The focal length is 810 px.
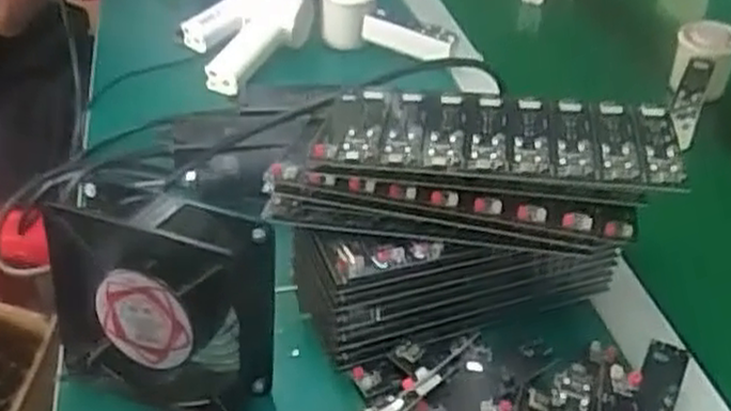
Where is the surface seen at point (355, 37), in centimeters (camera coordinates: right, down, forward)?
(-1.2, -17.8, 87.3)

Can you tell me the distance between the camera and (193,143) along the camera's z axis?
64.8 centimetres

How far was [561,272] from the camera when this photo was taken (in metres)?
0.53

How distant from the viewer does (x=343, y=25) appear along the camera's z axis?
33.87 inches

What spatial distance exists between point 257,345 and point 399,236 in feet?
0.34

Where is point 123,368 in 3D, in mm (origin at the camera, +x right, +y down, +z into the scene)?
(-143, 97, 477)

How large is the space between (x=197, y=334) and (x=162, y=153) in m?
0.25

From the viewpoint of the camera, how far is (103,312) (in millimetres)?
453

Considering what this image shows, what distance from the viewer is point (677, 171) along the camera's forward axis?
454 millimetres

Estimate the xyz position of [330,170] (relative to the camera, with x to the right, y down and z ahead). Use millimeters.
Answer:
(-21, -21, 486)

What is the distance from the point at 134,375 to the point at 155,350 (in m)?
0.04

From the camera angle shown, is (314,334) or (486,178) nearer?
(486,178)

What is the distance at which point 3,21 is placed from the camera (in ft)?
3.05

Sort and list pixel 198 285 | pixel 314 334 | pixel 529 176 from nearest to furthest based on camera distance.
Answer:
pixel 198 285
pixel 529 176
pixel 314 334

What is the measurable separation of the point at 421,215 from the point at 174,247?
0.468 feet

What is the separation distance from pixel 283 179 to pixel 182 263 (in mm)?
89

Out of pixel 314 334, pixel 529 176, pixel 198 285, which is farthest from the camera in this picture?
pixel 314 334

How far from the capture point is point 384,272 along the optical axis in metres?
0.48

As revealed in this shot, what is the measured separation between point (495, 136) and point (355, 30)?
41.0 centimetres

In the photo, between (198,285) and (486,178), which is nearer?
(198,285)

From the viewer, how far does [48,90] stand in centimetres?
105.1

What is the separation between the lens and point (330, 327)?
0.49m
